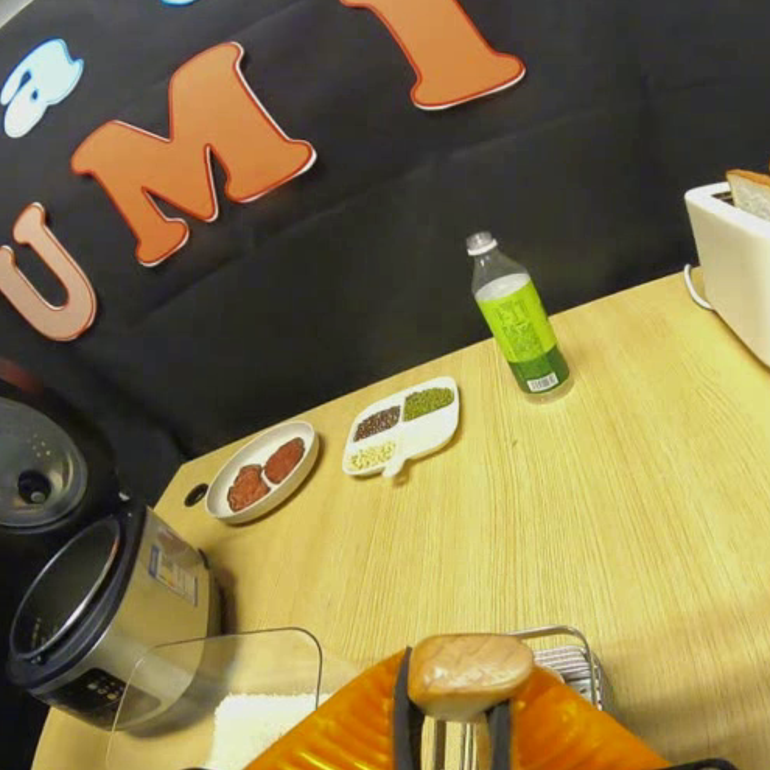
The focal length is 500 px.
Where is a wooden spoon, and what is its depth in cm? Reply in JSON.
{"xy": [469, 674], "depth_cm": 10.8}
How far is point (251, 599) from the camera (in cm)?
49.2
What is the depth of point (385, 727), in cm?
9.4
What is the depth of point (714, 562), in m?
0.290
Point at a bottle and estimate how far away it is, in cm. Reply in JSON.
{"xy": [517, 316], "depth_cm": 47.0}
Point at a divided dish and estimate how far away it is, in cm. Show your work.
Location: (403, 428)
Edges: (343, 464), (459, 395)
Size in pixels = sqrt((459 - 343)^2 + (464 - 395)^2) = 135 px
Real size: about 17.6 cm
Depth = focal length * real size / size in pixels = 500 * 17.6 / 135 = 65.2 cm
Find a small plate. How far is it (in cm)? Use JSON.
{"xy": [263, 472], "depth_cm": 71.4}
